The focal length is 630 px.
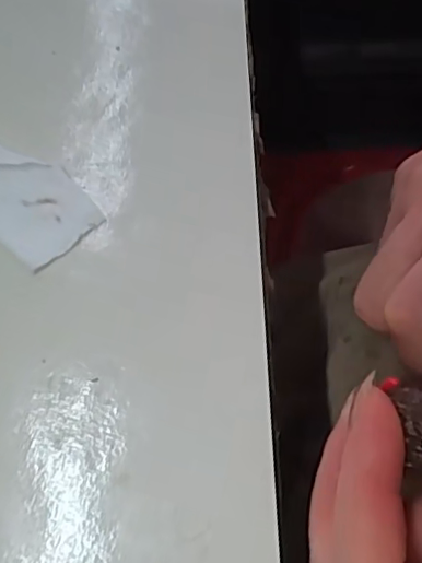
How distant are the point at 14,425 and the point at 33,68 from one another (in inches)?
6.63

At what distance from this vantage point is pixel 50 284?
218mm

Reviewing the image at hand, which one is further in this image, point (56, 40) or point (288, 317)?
point (288, 317)

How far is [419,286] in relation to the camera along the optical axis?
0.17 m

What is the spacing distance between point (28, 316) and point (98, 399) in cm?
3.7

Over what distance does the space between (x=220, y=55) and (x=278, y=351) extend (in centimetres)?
16.6

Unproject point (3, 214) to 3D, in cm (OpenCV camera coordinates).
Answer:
(-7.4, -2.5, 22.8)

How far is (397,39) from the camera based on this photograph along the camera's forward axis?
0.47 m

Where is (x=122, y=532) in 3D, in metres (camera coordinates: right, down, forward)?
(-0.024, 0.069, 0.189)

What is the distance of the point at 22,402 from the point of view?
205 mm

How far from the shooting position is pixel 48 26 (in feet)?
0.95

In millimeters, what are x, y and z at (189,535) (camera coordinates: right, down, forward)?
(-6, 70, 189)

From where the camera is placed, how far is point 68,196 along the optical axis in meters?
0.23

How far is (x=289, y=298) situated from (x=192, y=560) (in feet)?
0.65

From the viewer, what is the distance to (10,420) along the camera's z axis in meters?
0.20

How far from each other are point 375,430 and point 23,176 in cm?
15.2

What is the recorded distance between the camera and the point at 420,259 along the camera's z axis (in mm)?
178

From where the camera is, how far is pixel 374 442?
0.15 m
